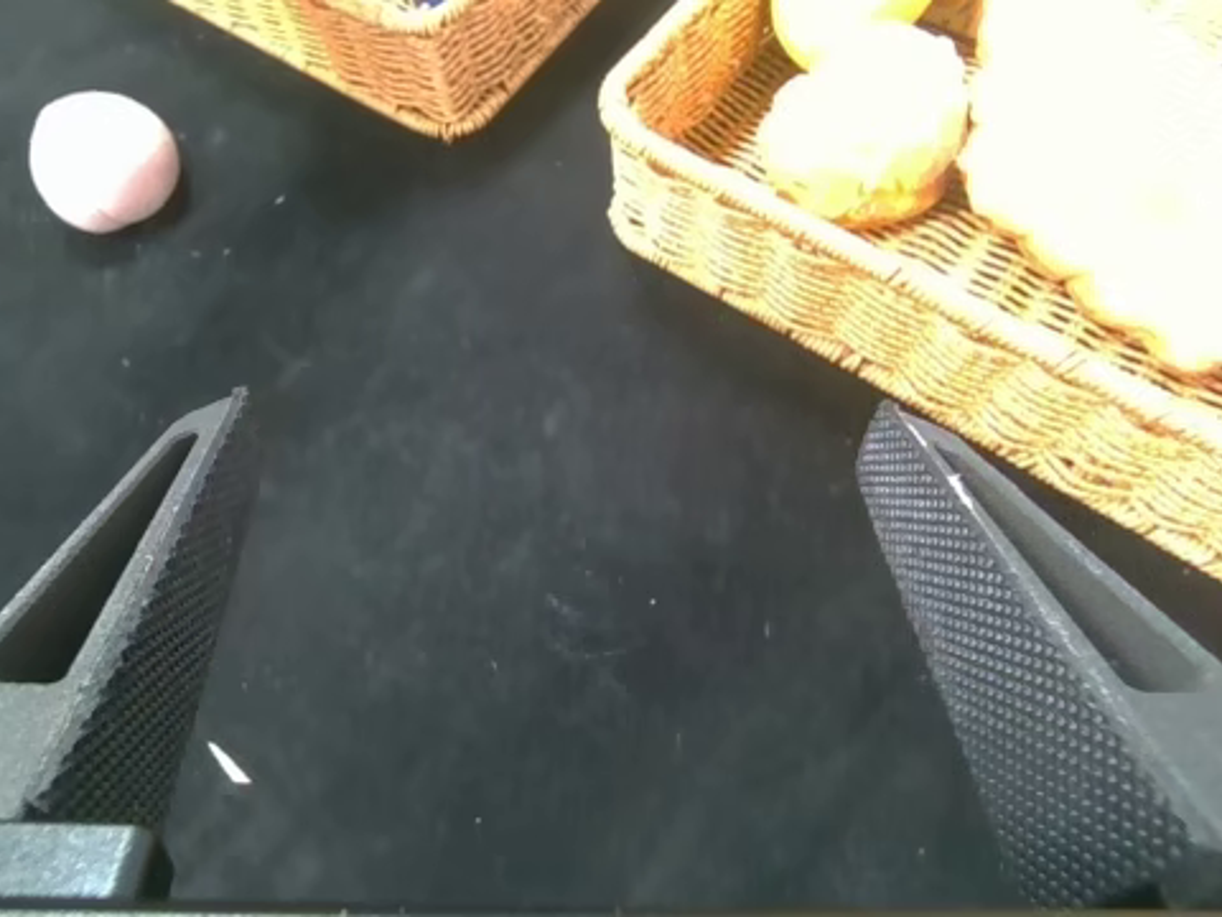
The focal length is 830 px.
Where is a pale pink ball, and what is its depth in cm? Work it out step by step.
Position in the image: (105, 164)
Endpoints: (31, 163), (179, 163)
Span in the image = 179 - 31 = 148 px
Physical span: about 6.8 cm
Depth = focal length * physical span / span in the image = 830 * 6.8 / 148 = 38.1 cm
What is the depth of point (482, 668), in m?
0.302
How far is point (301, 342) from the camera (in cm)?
37.3
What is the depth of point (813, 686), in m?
0.282
